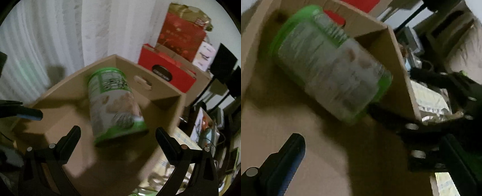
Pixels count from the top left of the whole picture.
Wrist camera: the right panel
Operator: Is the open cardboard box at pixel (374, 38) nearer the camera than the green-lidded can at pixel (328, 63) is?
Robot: no
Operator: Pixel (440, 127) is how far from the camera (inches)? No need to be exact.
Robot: I'd estimate 5 in.
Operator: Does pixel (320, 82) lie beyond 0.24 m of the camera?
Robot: no
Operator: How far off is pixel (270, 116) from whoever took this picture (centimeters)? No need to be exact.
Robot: Around 20 cm.
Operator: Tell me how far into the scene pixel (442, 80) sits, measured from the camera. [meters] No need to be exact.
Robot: Approximately 0.21 m.
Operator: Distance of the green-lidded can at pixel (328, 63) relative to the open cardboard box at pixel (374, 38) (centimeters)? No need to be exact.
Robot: Somewhere around 19 cm.
